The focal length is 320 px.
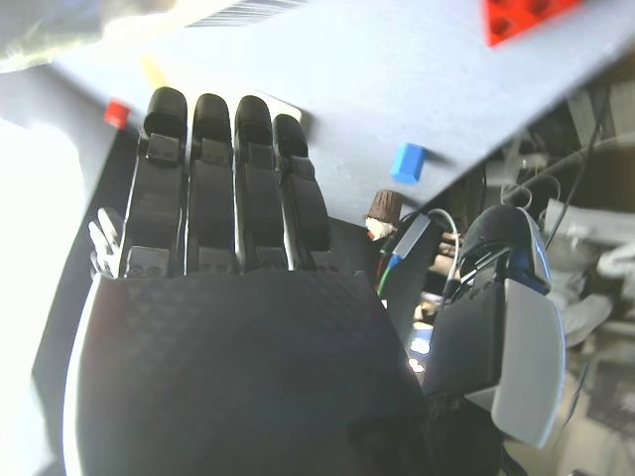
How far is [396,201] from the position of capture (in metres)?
0.520

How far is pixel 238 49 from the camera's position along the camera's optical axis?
0.276 m

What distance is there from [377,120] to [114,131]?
48.1cm

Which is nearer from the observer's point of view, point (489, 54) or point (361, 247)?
point (489, 54)

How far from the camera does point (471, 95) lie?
24.4 centimetres

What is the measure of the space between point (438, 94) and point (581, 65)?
3.89 inches

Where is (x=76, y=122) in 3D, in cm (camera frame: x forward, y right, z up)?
(47.6, -38.2, 21.0)

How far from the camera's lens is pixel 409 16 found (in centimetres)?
19.2

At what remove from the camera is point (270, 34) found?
24.6 cm

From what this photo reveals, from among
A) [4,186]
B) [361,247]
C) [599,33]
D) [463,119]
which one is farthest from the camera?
[361,247]

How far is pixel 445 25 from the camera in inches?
7.45

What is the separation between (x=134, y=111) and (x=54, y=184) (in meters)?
0.170

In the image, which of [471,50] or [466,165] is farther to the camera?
[466,165]

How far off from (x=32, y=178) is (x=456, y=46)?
0.564 metres

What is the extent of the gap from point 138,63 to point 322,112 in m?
0.227

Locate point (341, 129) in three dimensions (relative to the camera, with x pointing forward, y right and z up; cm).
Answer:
(36.6, 2.6, 14.7)

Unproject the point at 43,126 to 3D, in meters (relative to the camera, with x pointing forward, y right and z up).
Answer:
(0.434, -0.401, 0.188)

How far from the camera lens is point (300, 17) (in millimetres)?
221

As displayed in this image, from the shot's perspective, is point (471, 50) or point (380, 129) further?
point (380, 129)

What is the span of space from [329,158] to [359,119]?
12.7 cm

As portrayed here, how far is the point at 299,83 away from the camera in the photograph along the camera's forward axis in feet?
0.987

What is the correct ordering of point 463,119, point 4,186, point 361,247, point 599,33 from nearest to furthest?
point 599,33 < point 463,119 < point 4,186 < point 361,247

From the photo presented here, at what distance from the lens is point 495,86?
0.227 metres
